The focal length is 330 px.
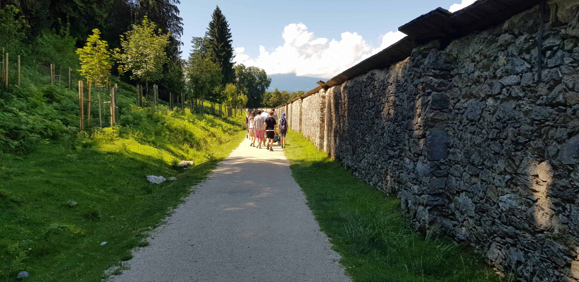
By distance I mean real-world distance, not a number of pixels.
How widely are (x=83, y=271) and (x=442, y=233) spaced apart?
4749mm

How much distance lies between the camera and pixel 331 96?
13.4 meters

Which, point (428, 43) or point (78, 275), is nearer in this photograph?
point (78, 275)

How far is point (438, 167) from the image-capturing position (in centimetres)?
500

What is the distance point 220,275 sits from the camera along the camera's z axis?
3.75 metres

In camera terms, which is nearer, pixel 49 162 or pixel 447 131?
pixel 447 131

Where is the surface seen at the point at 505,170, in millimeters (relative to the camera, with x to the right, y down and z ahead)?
(2398, 326, 3697)

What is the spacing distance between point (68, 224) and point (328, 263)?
4.01 m

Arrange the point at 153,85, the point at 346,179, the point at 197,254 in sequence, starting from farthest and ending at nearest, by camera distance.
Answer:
the point at 153,85 > the point at 346,179 > the point at 197,254

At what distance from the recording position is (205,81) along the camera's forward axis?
28391mm

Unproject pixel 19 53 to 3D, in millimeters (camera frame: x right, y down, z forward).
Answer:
(-12939, -4168, 15945)

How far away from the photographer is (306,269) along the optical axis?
13.1 feet

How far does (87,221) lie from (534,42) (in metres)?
6.67

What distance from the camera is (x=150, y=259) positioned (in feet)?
13.7

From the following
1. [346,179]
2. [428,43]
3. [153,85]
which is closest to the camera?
[428,43]

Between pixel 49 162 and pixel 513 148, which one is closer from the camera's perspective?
pixel 513 148

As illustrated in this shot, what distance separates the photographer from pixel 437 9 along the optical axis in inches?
175

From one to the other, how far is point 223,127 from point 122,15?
15672 mm

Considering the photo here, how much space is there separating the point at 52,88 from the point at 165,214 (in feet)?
32.5

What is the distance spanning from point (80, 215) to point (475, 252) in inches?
238

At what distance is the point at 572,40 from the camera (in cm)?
298

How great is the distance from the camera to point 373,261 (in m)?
4.19

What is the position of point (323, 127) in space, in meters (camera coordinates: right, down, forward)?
(1.53, -0.63, 15.03)
